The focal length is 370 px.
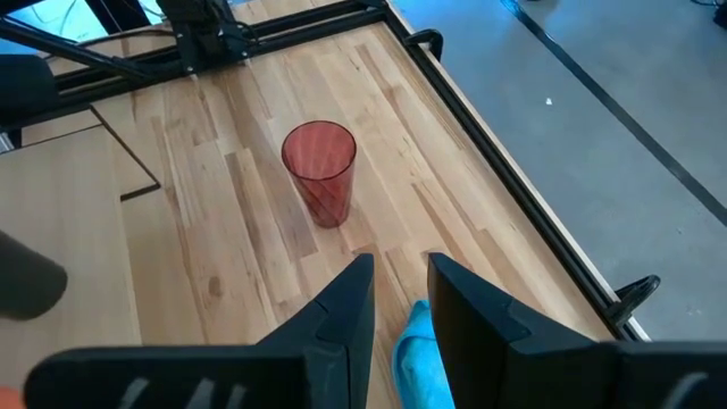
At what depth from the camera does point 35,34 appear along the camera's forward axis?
1.909 feet

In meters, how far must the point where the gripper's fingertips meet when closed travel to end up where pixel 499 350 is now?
0.05

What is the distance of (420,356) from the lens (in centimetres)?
43.6

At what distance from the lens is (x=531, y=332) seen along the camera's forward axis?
63 mm

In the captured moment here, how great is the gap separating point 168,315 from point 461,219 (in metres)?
0.45

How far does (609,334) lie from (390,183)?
37.9cm

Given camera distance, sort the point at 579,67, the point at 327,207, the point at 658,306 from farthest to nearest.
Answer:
1. the point at 579,67
2. the point at 658,306
3. the point at 327,207

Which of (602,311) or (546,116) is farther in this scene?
(546,116)

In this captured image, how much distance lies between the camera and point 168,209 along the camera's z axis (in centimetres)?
58.2

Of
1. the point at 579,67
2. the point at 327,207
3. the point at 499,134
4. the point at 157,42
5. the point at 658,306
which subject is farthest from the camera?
the point at 579,67

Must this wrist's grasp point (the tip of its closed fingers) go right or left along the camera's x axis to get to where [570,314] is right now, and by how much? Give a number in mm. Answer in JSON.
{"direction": "right", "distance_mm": 269}

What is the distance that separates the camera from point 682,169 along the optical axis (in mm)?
1708

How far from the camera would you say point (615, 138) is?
1794 mm

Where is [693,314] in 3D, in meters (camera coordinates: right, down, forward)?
(1.219, 0.407, 1.381)

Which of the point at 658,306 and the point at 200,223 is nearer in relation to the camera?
the point at 200,223

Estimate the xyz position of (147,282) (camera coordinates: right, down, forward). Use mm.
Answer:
(-319, 109, 524)

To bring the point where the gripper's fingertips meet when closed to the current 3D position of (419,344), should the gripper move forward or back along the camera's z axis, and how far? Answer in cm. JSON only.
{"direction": "forward", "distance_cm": 33.8}

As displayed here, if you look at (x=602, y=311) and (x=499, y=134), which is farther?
(x=499, y=134)

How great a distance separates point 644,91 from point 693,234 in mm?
846

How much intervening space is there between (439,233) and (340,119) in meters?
0.28

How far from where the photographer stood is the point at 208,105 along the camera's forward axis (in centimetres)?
69.0

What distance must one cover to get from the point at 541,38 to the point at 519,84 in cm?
44.0

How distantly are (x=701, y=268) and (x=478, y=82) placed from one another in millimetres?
1279

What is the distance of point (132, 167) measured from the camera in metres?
0.62

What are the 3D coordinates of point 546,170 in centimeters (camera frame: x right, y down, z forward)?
(81.0, -16.2, 168.9)

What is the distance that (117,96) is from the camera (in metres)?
0.70

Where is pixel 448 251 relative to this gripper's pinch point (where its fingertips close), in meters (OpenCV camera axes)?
(0.106, 0.050, 0.446)
